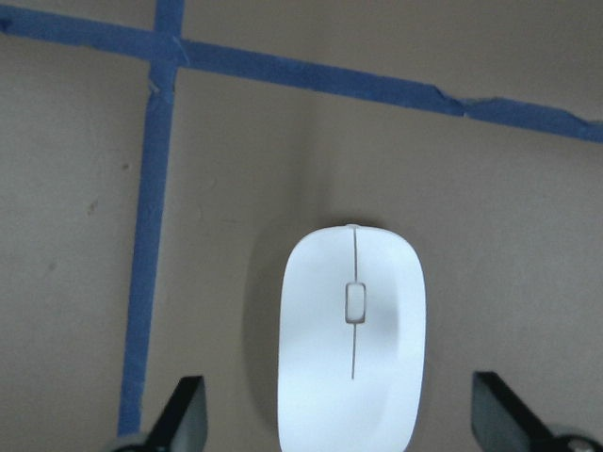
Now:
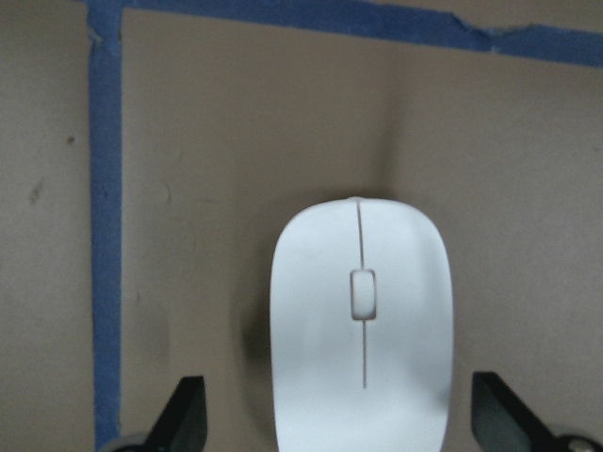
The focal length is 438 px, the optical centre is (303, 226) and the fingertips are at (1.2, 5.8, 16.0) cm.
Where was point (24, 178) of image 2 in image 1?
[83, 195]
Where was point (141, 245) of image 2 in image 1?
[175, 254]
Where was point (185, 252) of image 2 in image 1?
[210, 262]
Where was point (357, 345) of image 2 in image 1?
[348, 344]
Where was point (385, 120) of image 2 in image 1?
[378, 164]
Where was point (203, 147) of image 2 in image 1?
[232, 178]
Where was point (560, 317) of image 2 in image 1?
[513, 330]
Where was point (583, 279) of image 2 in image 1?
[533, 299]
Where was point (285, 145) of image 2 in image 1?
[298, 180]
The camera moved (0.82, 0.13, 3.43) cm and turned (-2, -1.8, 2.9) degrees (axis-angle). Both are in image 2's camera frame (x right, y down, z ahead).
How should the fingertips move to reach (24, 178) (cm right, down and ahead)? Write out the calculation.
Match in image 1: (83, 195)
Lens distortion: small
Corrected for the turn = (83, 195) rotated by (2, 1.8, -2.9) degrees = (98, 191)
Disparity in x = 98 - 24 = 74 px
Pixels from centre = 98 - 303 = -205 px
Depth = (focal length * move right - pixels from centre * move ahead) / disparity = (438 * 0.82 - (-205) * 3.43) / 74 = (359.16 - (-703.15)) / 74 = 1062.31 / 74 = 14.4 cm
Right of the camera = (x - centre x) * depth / focal length = (24 - 303) * 14.4 / 438 = -9.2 cm
Down from the camera = (y - centre y) * depth / focal length = (178 - 226) * 14.4 / 438 = -1.6 cm
From the fingertips = (right, down, depth) - fingertips = (-9.2, -1.6, 14.4) - (1.2, 5.8, 16.0) = (-10.4, -7.4, -1.6) cm
Would the fingertips close on that exact spot? no
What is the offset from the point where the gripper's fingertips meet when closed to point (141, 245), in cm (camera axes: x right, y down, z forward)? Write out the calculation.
Match in image 1: (175, 254)
Lens distortion: small
Corrected for the turn = (175, 254) rotated by (2, 1.8, -2.9) degrees = (191, 245)
Disparity in x = 191 - 141 = 50 px
Pixels from centre = 191 - 303 = -112 px
Depth = (focal length * move right - pixels from centre * move ahead) / disparity = (438 * 0.82 - (-112) * 3.43) / 50 = (359.16 - (-384.16)) / 50 = 743.32 / 50 = 14.9 cm
Right of the camera = (x - centre x) * depth / focal length = (141 - 303) * 14.9 / 438 = -5.5 cm
Down from the camera = (y - centre y) * depth / focal length = (245 - 226) * 14.9 / 438 = 0.6 cm
From the fingertips = (right, down, depth) - fingertips = (-5.5, 0.6, 14.9) - (1.2, 5.8, 16.0) = (-6.7, -5.2, -1.1) cm
Would the fingertips close on that exact spot? no
